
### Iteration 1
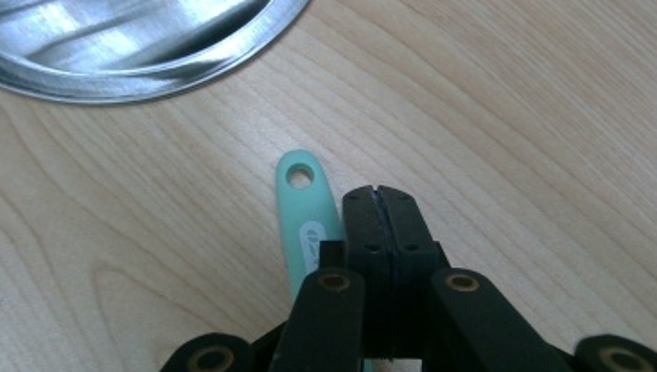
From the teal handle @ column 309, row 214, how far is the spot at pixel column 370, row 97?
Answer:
4.4 cm

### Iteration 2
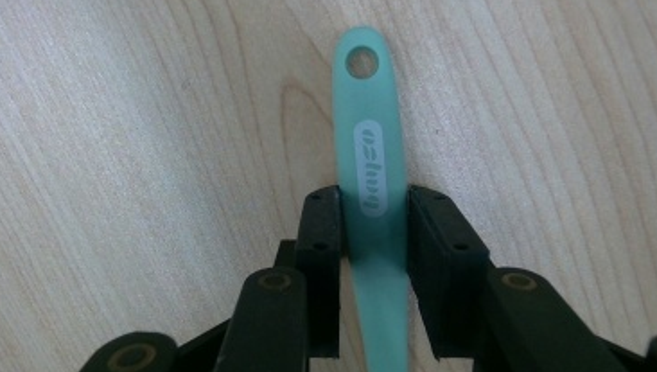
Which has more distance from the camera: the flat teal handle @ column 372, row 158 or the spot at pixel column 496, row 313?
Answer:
the flat teal handle @ column 372, row 158

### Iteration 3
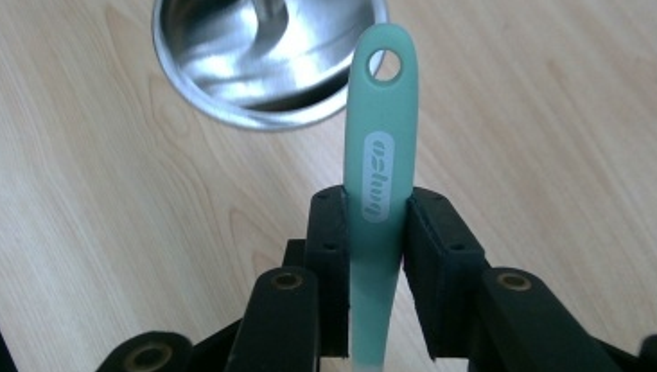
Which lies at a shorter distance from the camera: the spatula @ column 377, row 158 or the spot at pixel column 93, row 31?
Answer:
the spatula @ column 377, row 158
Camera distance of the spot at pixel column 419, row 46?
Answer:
25.1 cm

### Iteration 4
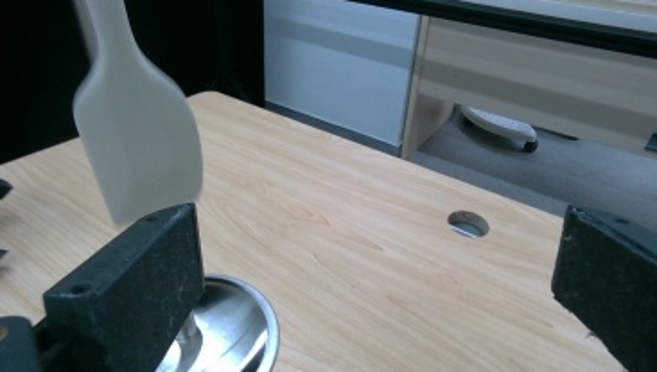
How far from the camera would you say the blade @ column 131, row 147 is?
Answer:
20.8 cm
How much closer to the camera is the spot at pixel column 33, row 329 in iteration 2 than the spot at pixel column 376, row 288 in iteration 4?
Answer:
25.7 cm
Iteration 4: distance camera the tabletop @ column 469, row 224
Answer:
46.8 cm
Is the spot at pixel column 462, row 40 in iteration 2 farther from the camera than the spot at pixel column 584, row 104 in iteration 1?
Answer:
no
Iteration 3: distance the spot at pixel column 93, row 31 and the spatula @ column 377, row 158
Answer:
23.7 cm
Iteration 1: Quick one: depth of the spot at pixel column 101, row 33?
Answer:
12.8 cm
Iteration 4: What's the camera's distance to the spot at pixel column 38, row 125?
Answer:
136.8 cm
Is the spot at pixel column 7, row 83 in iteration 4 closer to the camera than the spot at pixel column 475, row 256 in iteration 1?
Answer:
no
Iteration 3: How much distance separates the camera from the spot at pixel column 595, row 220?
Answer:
22.8 cm
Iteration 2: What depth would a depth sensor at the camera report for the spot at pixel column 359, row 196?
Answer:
8.8 cm
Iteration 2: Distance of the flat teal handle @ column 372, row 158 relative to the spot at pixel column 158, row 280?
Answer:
7.3 cm
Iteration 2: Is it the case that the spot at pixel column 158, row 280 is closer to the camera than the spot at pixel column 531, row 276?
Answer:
no
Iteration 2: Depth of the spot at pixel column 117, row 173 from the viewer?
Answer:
11.2 cm
